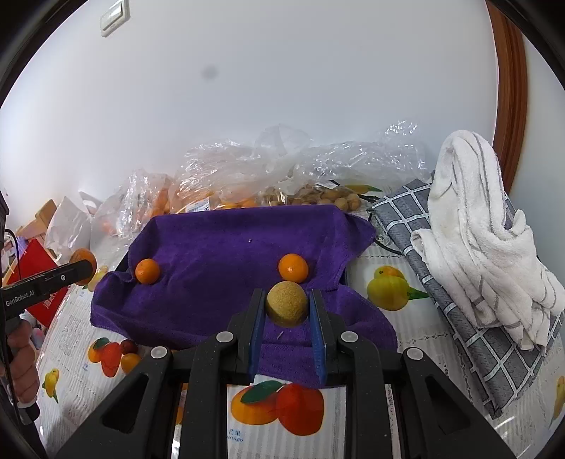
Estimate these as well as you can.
Operator: the depth at pixel [418, 294] in centimeters?
Robot: 21.1 centimeters
Operator: What's the z-distance of pixel [321, 165] from the camera in centimeters?
Robot: 27.9 centimeters
Operator: Where along the depth axis is pixel [399, 342], counting from the camera in centimeters?
Robot: 17.7 centimeters
Operator: If I'm looking through this camera, how far away is pixel [131, 240] in centimeters?
Robot: 36.9 centimeters
Operator: dist pixel [418, 294] to pixel [131, 240] in centimeters?
Robot: 49.9 centimeters
Operator: Depth of pixel [330, 252] from the viewer in centimeters?
Robot: 25.6 centimeters
Operator: Estimate the camera's range to pixel [182, 112]. Report lengths in centimeters.
Robot: 33.7 centimeters
Operator: dist pixel [321, 165] to pixel [330, 252] in centimeters?
Robot: 11.8 centimeters
